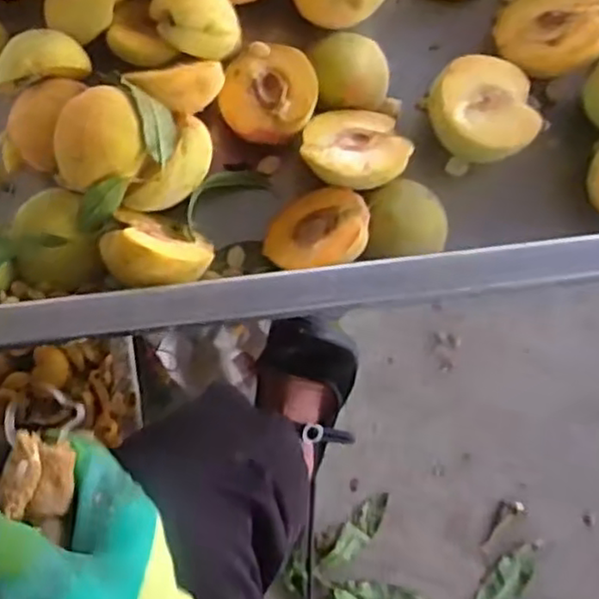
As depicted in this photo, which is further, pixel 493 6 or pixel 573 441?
pixel 573 441

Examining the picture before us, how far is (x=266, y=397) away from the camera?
0.695 meters

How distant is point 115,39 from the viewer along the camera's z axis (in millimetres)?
409

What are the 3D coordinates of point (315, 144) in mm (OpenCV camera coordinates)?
(8, -93, 405)

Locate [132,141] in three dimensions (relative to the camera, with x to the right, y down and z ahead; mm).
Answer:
(-91, -86, 355)

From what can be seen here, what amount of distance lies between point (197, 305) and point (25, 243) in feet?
0.352

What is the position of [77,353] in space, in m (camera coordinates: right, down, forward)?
(-0.206, 0.050, 0.615)

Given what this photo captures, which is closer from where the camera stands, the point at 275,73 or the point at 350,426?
the point at 275,73

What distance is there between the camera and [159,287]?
359 mm

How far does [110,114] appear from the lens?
1.145 ft

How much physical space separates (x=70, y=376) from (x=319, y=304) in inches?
12.46

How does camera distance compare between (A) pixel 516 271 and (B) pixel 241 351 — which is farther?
(B) pixel 241 351

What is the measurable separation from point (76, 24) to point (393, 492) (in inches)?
23.83

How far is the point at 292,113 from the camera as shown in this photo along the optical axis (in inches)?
16.13

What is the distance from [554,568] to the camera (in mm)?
825

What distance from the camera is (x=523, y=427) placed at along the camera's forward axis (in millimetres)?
851

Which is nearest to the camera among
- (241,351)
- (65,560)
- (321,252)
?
(65,560)

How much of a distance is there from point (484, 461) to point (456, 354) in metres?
0.119

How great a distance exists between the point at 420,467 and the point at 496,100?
19.31 inches

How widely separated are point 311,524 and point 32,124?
1.826 feet

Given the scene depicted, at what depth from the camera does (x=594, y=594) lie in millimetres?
836

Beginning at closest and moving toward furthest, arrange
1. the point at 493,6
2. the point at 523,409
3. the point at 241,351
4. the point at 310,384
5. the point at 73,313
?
the point at 73,313 → the point at 493,6 → the point at 310,384 → the point at 241,351 → the point at 523,409

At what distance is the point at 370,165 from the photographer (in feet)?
1.308
